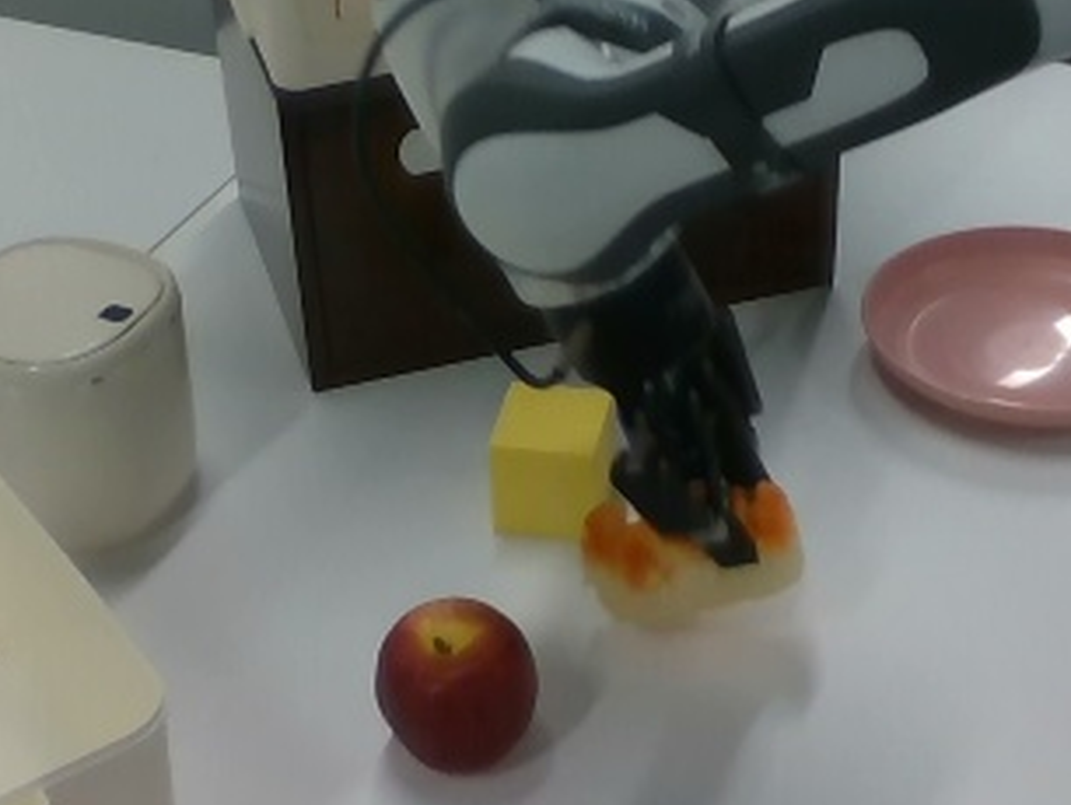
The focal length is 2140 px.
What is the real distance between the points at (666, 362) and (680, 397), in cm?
3.4
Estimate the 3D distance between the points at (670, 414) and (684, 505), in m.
0.04
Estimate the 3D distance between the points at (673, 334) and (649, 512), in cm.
9.0
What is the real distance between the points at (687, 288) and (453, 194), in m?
0.19
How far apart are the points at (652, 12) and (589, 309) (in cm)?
19.5
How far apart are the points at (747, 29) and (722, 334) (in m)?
0.34
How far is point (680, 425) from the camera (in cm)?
103.0
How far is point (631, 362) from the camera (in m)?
1.01
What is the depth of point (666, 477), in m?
1.01
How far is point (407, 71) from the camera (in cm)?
95.6
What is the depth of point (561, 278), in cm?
86.2
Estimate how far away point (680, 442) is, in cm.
103.1
